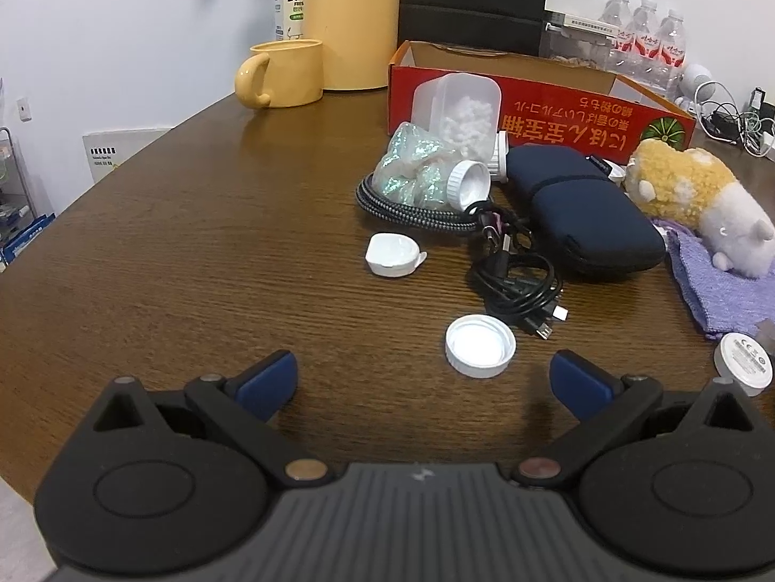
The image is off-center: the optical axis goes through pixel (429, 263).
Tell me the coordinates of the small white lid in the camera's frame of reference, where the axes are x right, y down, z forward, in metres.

[-0.016, 0.000, 0.205]

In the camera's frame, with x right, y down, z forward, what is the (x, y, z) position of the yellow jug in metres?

[-0.095, -0.336, 0.444]

